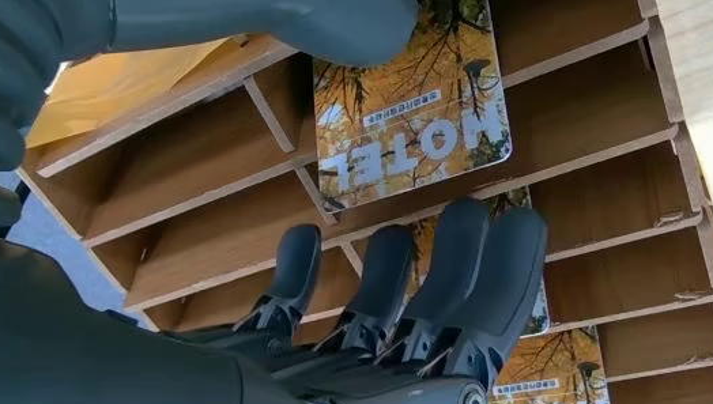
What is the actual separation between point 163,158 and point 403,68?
0.325 feet

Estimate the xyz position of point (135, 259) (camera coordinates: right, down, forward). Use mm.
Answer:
(-80, 21, 230)

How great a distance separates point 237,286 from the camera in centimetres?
22.3

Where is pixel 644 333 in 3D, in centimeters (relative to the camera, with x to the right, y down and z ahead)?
(8.8, 4.0, 17.6)

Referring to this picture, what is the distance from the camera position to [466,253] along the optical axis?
0.145 m

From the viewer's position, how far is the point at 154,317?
229 millimetres

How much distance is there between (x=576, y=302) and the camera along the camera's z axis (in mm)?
171

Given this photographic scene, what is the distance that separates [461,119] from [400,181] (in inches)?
0.81

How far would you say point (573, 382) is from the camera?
0.588 ft

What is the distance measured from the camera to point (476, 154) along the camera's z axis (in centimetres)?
13.6

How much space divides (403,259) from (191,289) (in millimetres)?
80

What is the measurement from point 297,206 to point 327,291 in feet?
0.097

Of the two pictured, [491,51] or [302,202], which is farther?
[302,202]

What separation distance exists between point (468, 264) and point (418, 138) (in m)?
0.033

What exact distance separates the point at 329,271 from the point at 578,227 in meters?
0.082

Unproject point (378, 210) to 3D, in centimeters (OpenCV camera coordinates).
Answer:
(0.7, 0.2, 17.1)

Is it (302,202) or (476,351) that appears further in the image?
(302,202)

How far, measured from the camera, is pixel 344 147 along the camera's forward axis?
0.517ft

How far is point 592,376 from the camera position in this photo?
177 millimetres

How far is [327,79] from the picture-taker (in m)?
0.166
